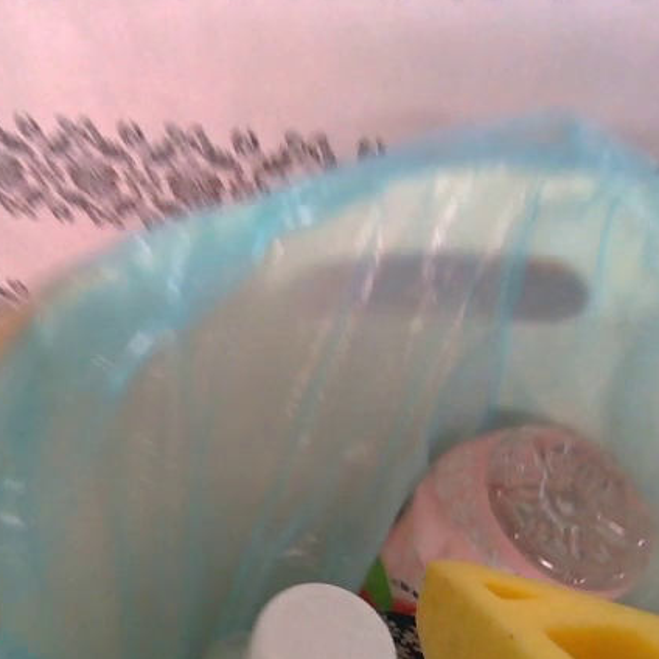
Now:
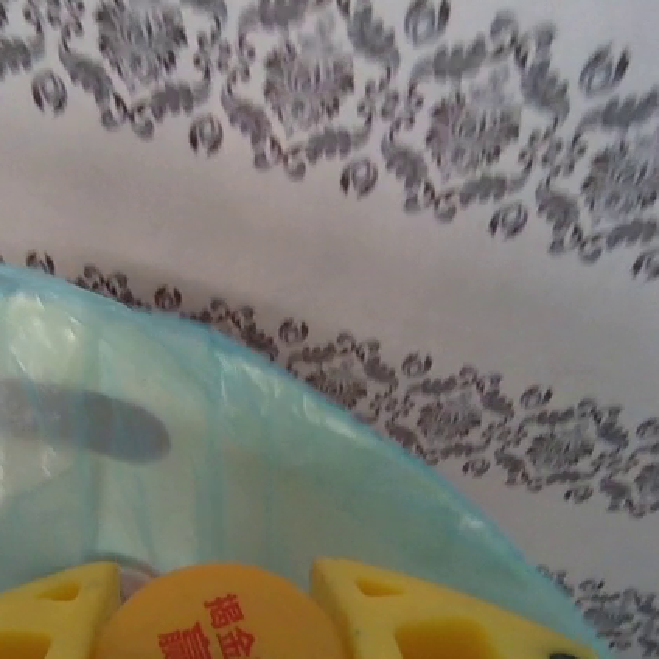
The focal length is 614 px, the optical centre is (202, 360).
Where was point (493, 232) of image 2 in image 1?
out of view
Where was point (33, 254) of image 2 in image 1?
[365, 139]
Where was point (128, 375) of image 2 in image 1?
[554, 232]
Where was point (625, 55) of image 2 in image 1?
out of view
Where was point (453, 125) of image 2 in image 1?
out of view
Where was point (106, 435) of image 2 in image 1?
[517, 296]
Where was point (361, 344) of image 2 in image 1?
out of view
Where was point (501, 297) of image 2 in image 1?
out of view
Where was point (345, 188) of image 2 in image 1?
out of view
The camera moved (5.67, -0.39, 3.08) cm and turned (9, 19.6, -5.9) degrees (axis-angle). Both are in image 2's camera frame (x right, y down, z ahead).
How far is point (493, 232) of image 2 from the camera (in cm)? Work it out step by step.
Match in image 1: out of view, so can't triangulate
Depth by eye ≈ 23.5 cm
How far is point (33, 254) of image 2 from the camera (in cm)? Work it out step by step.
Match in image 1: (365, 139)
Lens distortion: small
Without the rotation = (365, 139) rotated by (-9, -19.6, 5.9) degrees = (164, 255)
Disparity in x = 164 - 33 = 131 px
Pixels from centre = 164 - 202 = -38 px
Depth = (focal length × move right - pixels from centre × move ahead) / disparity = (614 × 5.67 - (-38) × 3.08) / 131 = (3481.38 - (-117.04)) / 131 = 3598.42 / 131 = 27.5 cm
